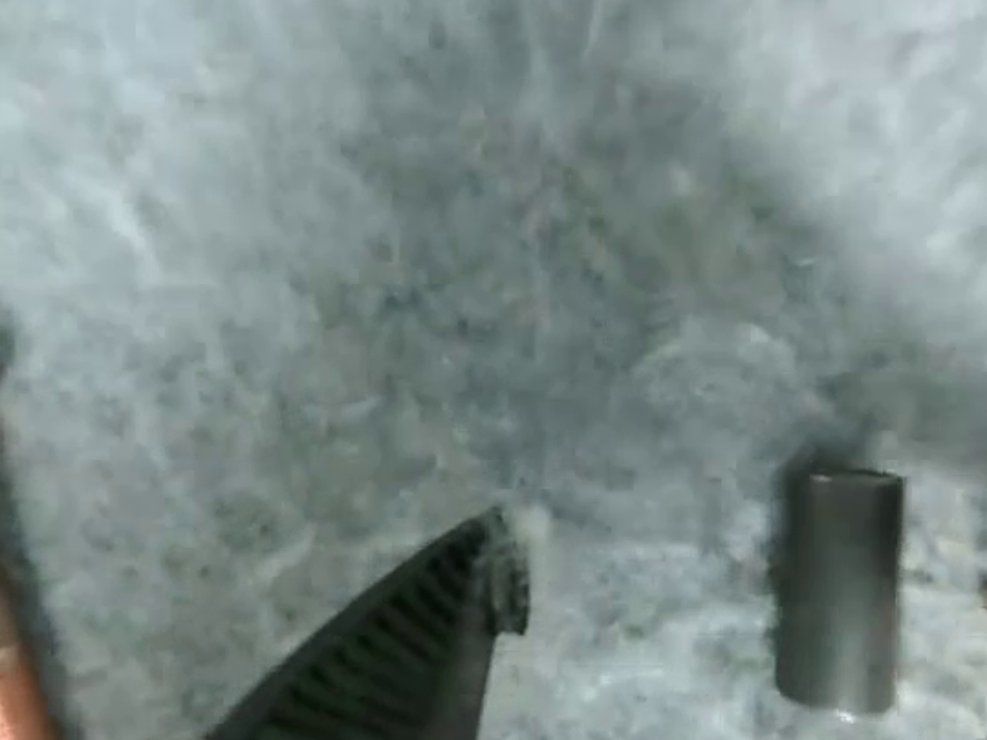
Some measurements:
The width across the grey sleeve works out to 2 cm.
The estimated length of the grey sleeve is 4 cm.
